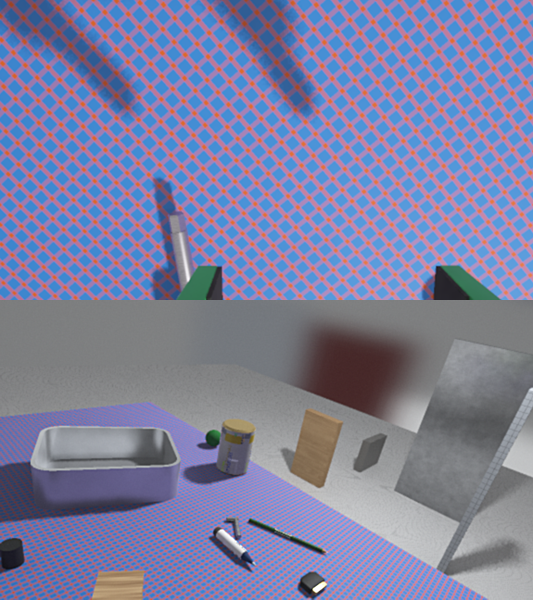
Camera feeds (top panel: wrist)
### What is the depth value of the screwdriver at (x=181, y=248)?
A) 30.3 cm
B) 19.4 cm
B)

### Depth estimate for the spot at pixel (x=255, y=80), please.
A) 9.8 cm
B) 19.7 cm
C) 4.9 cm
B)

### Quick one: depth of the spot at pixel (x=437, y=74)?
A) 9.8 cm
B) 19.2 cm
B)

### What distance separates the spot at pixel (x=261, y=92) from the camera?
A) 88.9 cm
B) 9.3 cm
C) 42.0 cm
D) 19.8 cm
D)

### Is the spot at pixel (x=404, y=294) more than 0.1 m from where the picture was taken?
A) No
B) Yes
B)

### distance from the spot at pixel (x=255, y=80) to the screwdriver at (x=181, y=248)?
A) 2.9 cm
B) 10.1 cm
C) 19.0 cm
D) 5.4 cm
B)

